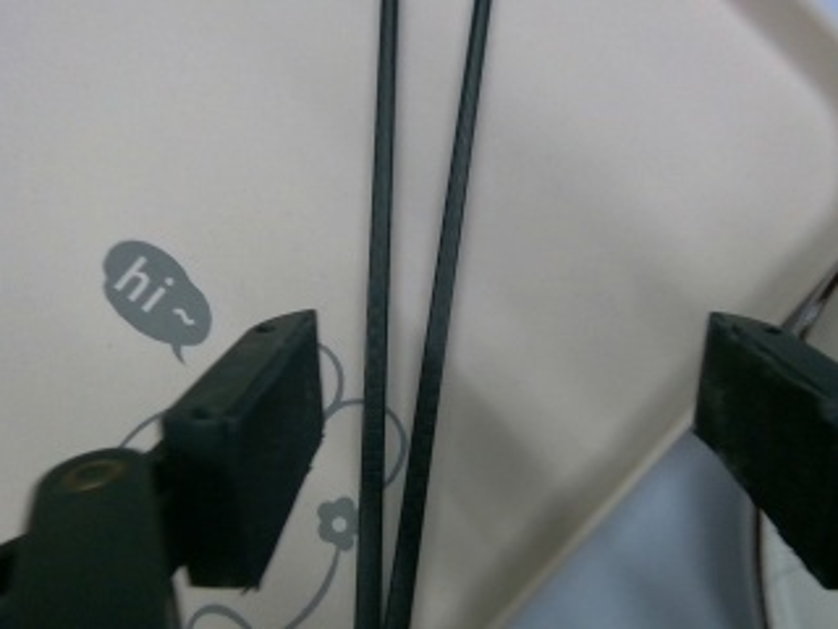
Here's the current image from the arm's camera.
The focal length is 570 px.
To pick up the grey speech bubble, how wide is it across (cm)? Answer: 1.8
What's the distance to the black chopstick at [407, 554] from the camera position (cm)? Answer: 13.7
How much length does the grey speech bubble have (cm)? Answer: 3.3
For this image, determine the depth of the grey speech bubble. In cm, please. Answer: 14.2
